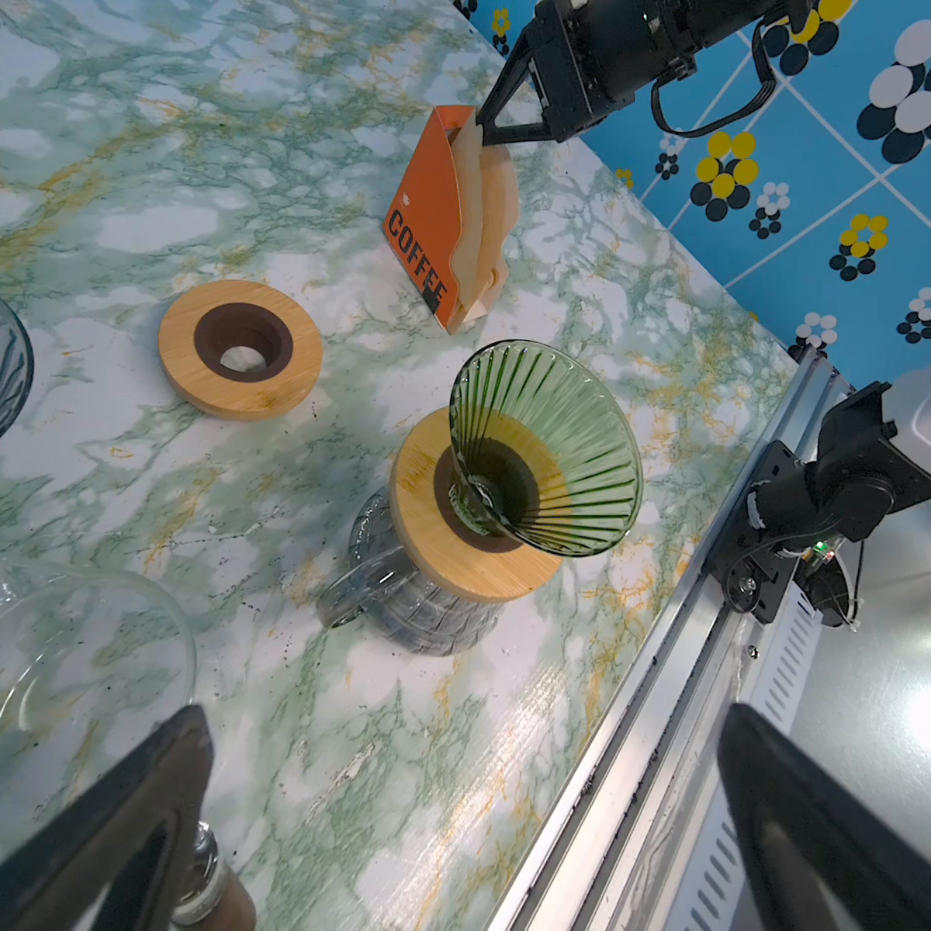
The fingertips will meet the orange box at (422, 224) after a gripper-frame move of 2.7 centimetres to the left, 3.7 centimetres up and 39.8 centimetres forward.
